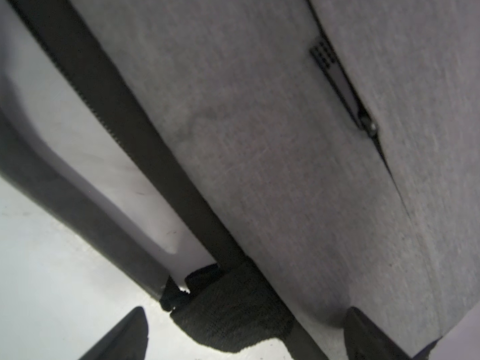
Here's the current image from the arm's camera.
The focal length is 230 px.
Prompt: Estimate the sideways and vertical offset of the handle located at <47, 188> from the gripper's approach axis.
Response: Left by 0.091 m, up by 0.044 m.

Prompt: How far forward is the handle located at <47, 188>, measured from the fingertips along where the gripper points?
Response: 0.028 m.

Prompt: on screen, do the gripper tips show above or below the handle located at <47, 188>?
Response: Below.

